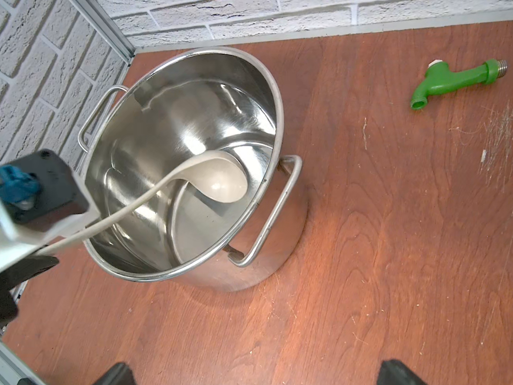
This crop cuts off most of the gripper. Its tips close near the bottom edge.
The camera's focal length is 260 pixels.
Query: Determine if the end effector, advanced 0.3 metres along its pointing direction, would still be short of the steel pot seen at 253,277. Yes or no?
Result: no
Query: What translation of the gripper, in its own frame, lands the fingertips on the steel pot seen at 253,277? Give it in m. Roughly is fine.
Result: You'd move 0.01 metres to the left, 0.13 metres down and 0.23 metres forward.
